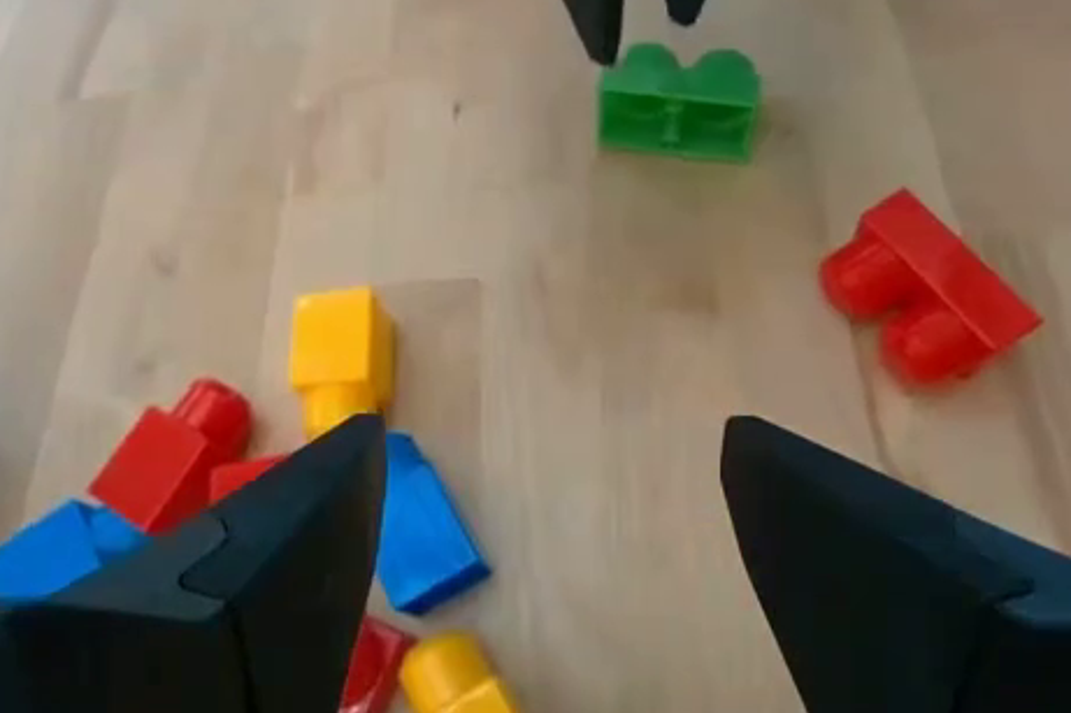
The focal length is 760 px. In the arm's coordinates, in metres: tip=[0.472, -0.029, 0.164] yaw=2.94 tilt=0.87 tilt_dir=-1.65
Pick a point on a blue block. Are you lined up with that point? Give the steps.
Blue block: pixel (423, 521)
Going straight down, the gripper lands at: (588, 626)
Error right in the image ~ -0.050 m
Error up in the image ~ 0.030 m
Image right, in the arm's axes = (cos(yaw), sin(yaw)) = (cos(2.94), sin(2.94)) = (-0.980, 0.200)
Image up, in the arm's axes = (-sin(yaw), cos(yaw)) = (-0.200, -0.980)
Move = error right * image right + error up * image up = -0.050 * (-0.980, 0.200) + 0.030 * (-0.200, -0.980) = (0.043, -0.039) m
Goal = tip + move = (0.472, -0.029) + (0.043, -0.039) = (0.515, -0.068) m
Length of the move = sqrt(0.043**2 + (-0.039)**2) = 0.058 m
Lined up (within 0.02 m)? 0.058 >= 0.02, so no
